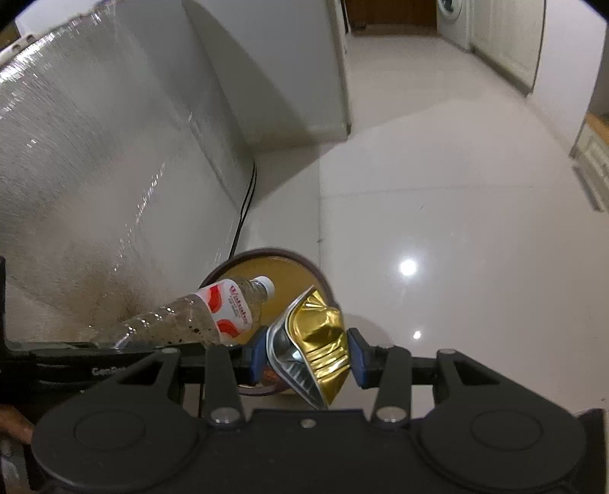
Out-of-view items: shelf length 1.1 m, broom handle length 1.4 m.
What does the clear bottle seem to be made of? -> Clear plastic
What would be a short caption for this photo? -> Gripper holding crushed can over a bin
What's the depth of the spot at (95, 171) in this frame in cm? Digits only. -> 32.7
Find the depth of the bottle at (205, 319). In cm, please. Digits only. -> 25.3
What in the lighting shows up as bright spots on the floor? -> Reflections of lights
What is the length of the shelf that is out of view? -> 1.1 m
What's the depth of the crushed gold can at (313, 342) in this frame in cm? Digits only. -> 12.6
Estimate how far the crushed gold can at (313, 342) lies from the bottle at (205, 319) in the physical scene. In cm, please. Digits only. -> 16.3
